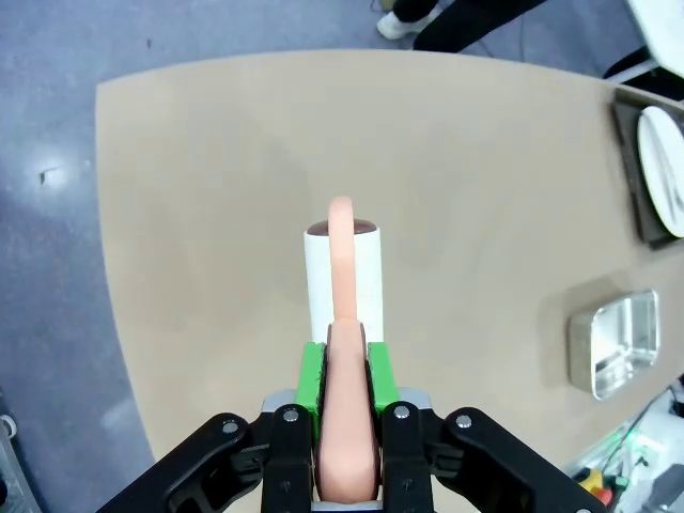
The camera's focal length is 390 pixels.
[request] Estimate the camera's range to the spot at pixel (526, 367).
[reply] The estimated depth of the spot at pixel (526, 367) from the camera is 0.441 meters.
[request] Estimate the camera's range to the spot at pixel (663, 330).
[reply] The estimated depth of the spot at pixel (663, 330) from the camera is 0.537 meters.
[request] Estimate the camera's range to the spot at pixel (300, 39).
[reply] The estimated depth of the spot at pixel (300, 39) from the camera is 1.211 meters.
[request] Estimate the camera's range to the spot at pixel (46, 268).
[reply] The estimated depth of the spot at pixel (46, 268) from the camera is 0.968 meters.
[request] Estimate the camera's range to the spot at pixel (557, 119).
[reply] The estimated depth of the spot at pixel (557, 119) from the camera is 0.476 meters.
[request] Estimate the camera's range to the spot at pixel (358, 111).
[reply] The estimated depth of the spot at pixel (358, 111) from the camera is 0.399 meters.
